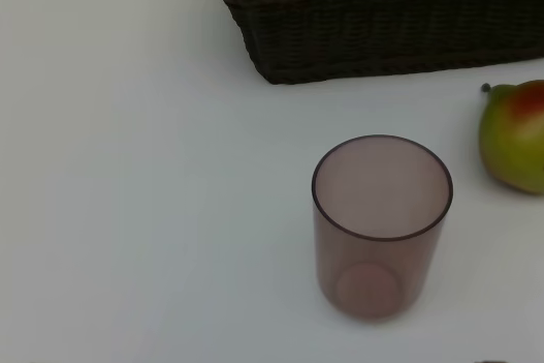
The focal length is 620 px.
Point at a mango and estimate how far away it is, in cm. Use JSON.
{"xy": [529, 135], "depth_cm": 35.5}
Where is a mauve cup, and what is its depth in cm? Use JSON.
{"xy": [381, 228], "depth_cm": 33.9}
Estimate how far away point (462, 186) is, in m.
0.401
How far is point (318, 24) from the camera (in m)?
0.401
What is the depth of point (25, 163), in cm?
44.9
